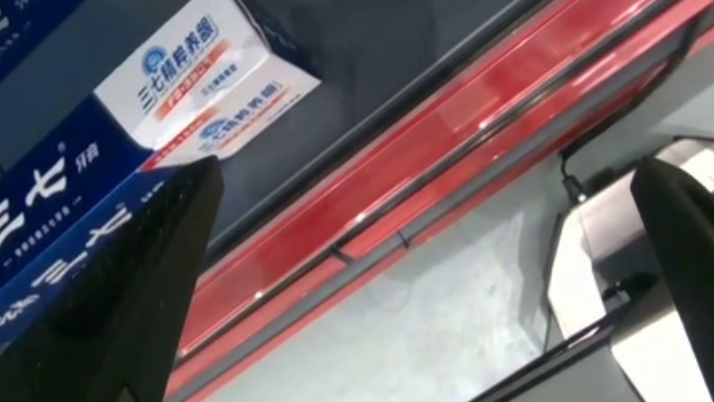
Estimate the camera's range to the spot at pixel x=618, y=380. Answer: 0.331 meters.
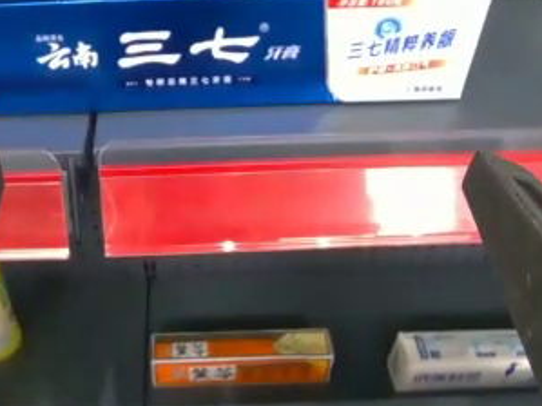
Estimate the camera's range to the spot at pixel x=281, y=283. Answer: 0.760 meters.
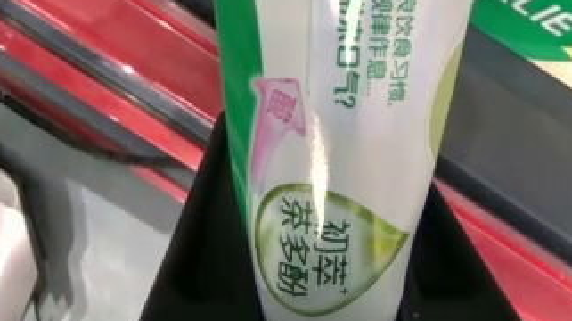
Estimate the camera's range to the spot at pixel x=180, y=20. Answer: 0.201 meters.
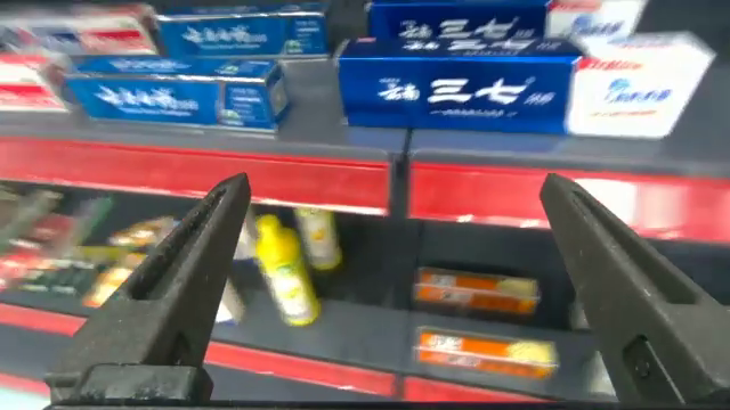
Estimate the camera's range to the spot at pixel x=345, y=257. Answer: 0.732 meters.
